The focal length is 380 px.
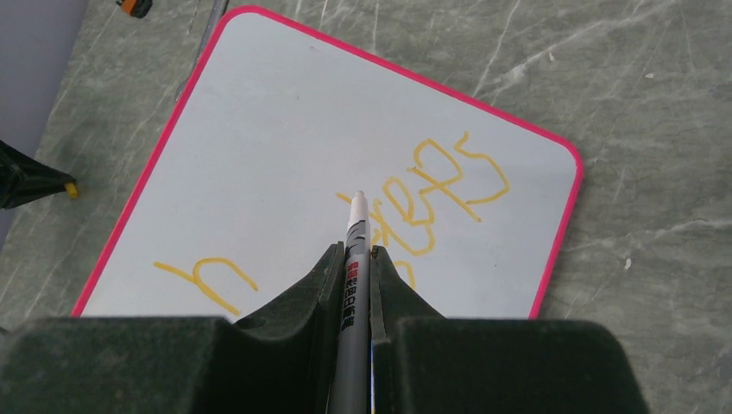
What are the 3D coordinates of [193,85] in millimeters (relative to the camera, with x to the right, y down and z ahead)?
(-129, -86, 268)

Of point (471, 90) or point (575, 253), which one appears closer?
point (575, 253)

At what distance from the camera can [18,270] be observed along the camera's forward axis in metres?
0.574

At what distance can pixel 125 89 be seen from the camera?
0.562 m

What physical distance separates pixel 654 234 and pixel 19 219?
0.848m

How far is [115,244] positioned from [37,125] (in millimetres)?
589

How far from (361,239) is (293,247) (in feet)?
0.418

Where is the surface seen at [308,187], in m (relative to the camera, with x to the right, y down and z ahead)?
(-0.046, -0.013, 0.268)

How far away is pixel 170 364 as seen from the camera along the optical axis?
3.2 centimetres

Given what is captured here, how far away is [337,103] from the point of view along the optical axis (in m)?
0.277

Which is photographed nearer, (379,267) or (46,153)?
(379,267)

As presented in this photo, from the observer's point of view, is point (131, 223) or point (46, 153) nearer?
point (131, 223)

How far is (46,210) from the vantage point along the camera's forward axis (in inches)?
22.81

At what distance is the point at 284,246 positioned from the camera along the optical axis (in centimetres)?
26.2

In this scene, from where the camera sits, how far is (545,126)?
12.73 inches

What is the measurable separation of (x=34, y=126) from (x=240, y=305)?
0.659 meters

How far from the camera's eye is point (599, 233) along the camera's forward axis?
29.2 centimetres

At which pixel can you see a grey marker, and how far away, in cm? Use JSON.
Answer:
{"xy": [354, 276], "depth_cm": 12.2}
